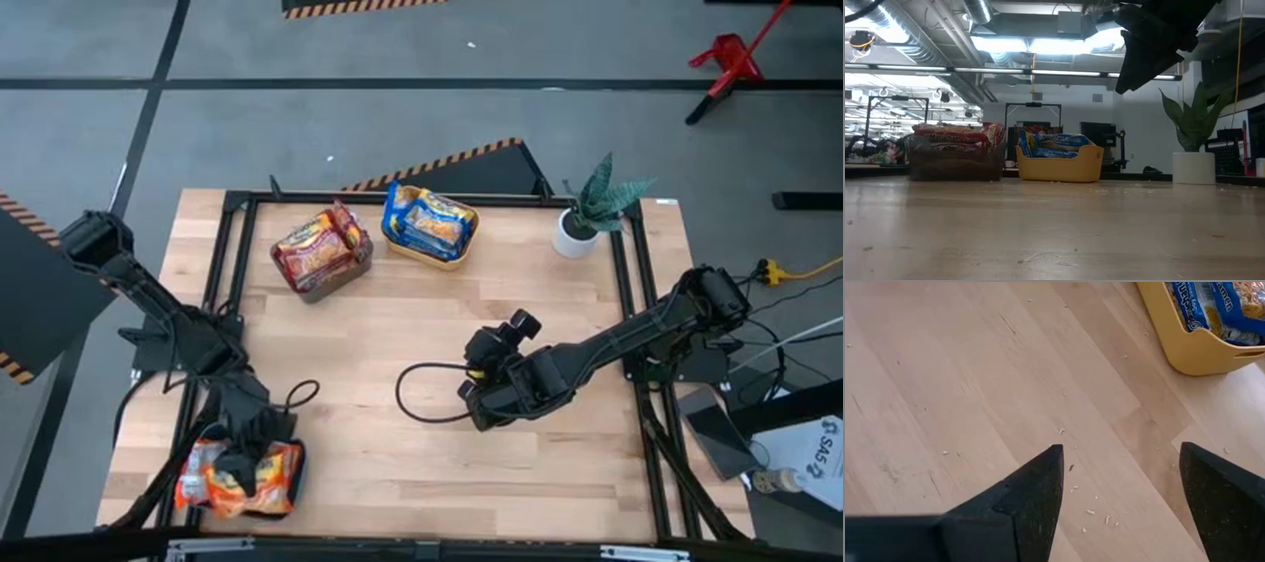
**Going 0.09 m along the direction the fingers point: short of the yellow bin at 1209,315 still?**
Yes.

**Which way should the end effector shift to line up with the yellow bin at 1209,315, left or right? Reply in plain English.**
That's right.

